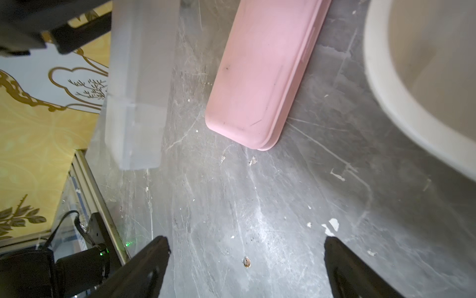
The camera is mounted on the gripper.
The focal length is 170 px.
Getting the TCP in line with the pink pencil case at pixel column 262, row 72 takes 0.019m to the right and 0.078m up.
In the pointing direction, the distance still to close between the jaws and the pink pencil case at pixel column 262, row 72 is 0.118m.
